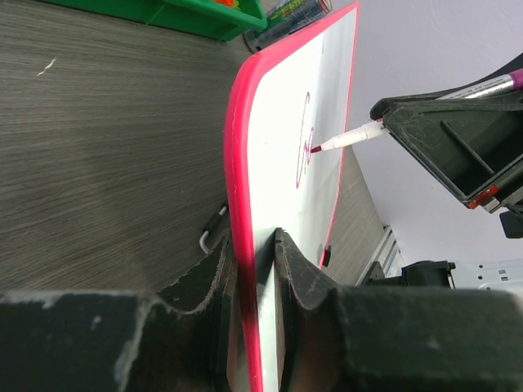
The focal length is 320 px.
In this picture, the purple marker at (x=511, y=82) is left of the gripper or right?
Right

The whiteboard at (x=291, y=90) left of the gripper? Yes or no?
No

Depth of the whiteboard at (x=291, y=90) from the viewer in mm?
135 millimetres

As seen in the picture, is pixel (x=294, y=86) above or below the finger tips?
Above

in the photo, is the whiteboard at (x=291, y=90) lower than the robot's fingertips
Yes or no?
No

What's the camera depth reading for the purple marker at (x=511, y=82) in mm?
197 millimetres

